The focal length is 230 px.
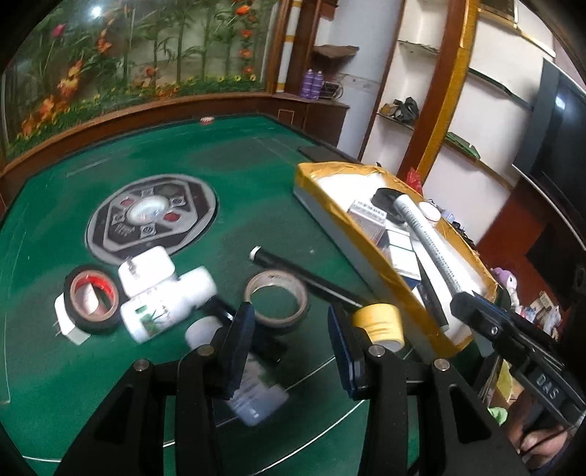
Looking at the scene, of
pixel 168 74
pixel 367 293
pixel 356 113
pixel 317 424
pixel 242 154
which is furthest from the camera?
pixel 356 113

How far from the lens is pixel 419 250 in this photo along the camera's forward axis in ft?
0.785

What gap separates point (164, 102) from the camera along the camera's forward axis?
2.615 ft

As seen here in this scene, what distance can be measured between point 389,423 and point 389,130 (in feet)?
4.503

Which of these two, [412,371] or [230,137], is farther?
[230,137]

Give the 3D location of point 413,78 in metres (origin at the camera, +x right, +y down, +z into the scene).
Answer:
(0.658, -0.898, 0.817)

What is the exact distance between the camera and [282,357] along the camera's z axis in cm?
14.5

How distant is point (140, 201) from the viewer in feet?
0.774

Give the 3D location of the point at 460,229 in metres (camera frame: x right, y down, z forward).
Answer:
(0.905, -0.093, 0.951)

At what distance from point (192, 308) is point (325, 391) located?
0.360ft

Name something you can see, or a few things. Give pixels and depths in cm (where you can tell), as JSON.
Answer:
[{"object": "yellow tape roll", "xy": [379, 322]}, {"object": "brown tape roll", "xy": [277, 302], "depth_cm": 17.7}, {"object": "black tape roll", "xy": [92, 298]}]

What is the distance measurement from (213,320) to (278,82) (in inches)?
58.88

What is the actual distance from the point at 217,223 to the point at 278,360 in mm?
154

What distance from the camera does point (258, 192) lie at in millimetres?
285

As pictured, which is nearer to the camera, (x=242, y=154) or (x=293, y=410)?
(x=293, y=410)

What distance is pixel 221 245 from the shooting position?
0.689 feet

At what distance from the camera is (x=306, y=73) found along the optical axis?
1.068m

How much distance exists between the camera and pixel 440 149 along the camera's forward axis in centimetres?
89.6
